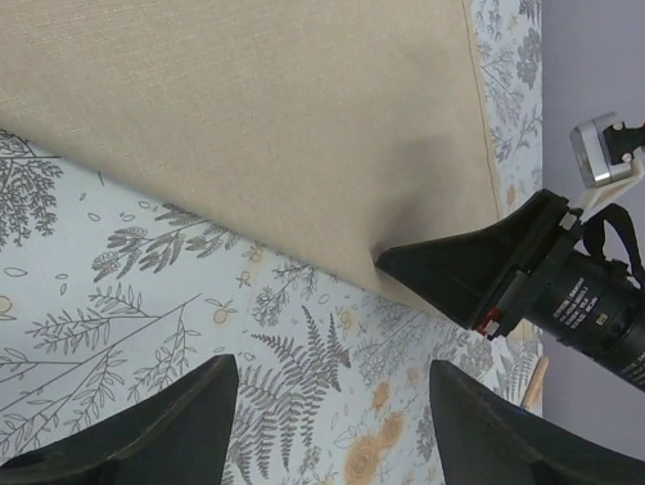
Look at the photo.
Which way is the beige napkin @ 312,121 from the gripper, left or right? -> The beige napkin @ 312,121? left.
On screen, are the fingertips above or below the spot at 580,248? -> In the image, the fingertips are below the spot at 580,248.
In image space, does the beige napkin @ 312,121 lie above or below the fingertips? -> The beige napkin @ 312,121 appears above the fingertips in the photo.
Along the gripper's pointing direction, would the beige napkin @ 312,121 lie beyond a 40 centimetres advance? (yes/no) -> No.
